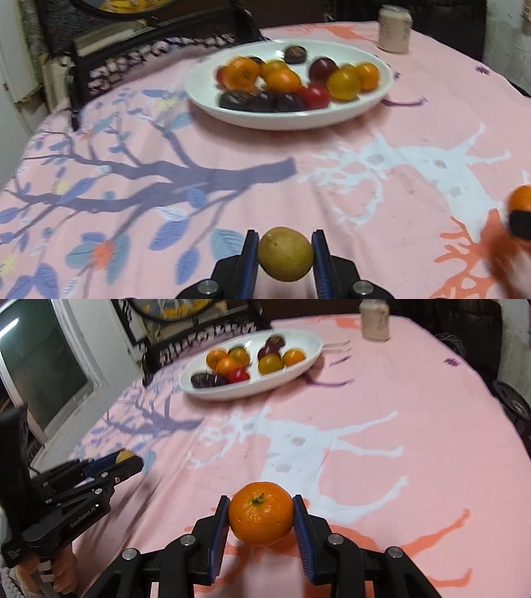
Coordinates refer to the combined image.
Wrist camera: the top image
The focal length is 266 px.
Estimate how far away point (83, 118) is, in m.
0.351
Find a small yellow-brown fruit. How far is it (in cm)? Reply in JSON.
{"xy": [284, 252], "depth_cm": 10.5}
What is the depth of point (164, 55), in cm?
43.6
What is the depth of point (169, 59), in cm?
47.7
